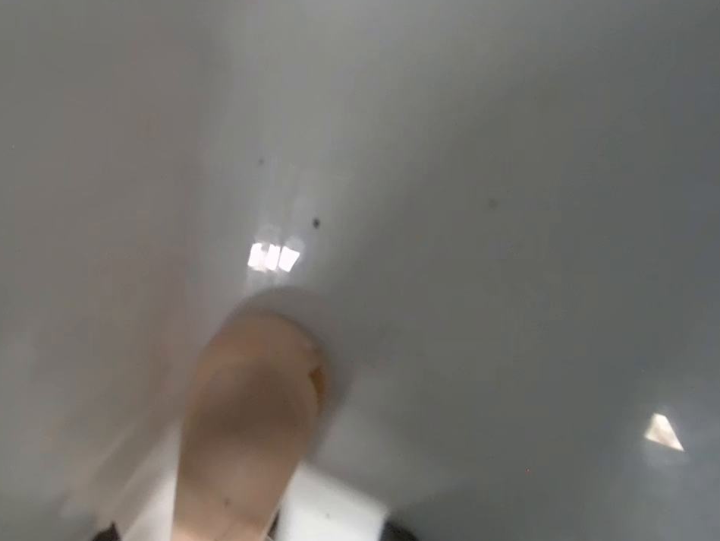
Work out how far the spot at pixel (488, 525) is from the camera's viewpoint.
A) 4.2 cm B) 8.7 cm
B
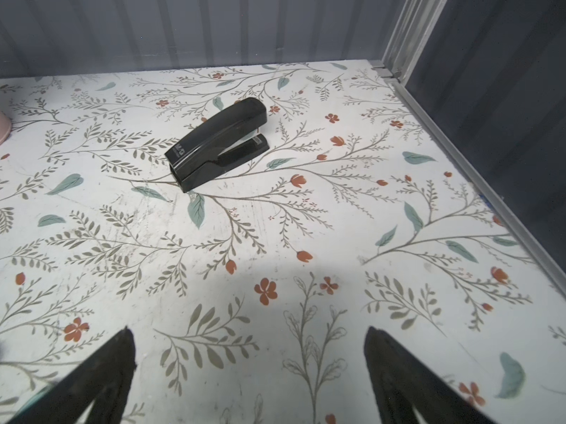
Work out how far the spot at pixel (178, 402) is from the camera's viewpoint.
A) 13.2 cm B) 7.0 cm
A
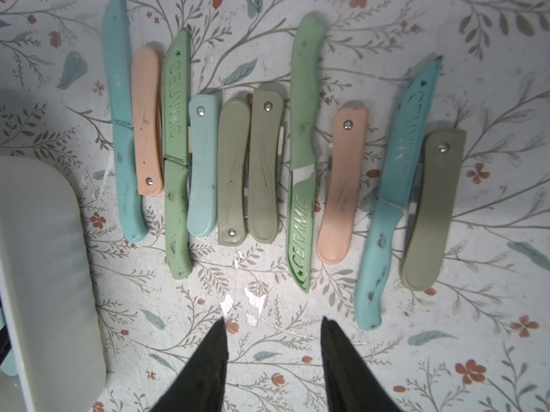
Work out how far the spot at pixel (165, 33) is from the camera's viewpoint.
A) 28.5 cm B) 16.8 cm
B
